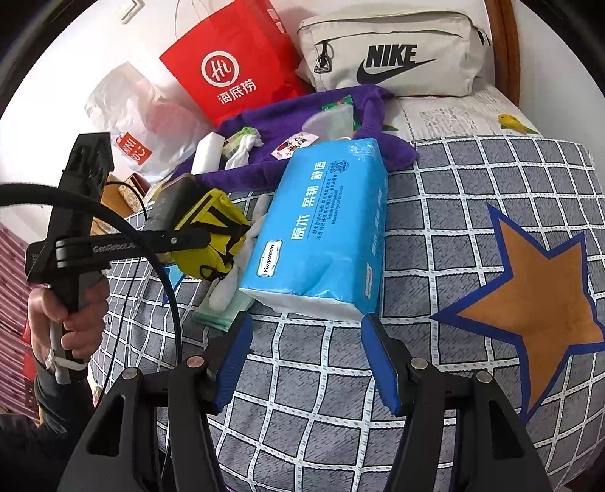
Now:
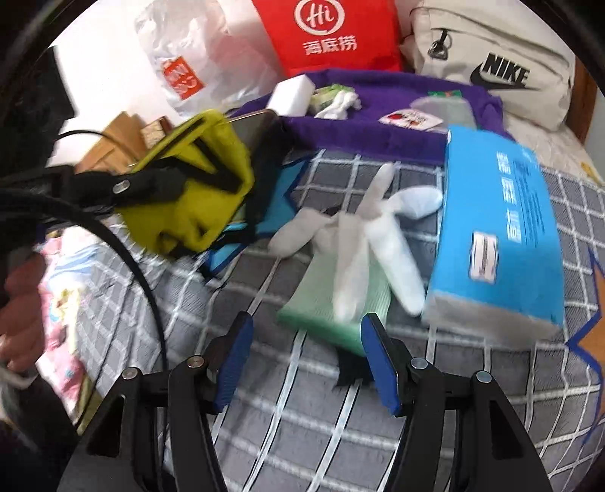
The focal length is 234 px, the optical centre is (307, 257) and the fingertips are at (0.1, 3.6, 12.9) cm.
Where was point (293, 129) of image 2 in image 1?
[205, 184]
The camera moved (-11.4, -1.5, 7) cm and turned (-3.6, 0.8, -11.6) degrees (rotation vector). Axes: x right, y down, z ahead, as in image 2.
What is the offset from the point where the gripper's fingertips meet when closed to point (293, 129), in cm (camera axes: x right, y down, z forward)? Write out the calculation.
Match in image 1: (205, 184)
Lens distortion: too large to triangulate
Depth by eye: about 23.8 cm
Right of the camera: about -1.6 cm
Down from the camera: about -14.7 cm
Offset = (right, down, depth) - fingertips = (-1.6, -14.7, 23.8) - (0.1, 3.6, 12.9) = (-1.7, -18.3, 10.9) cm
Between the fingers? no
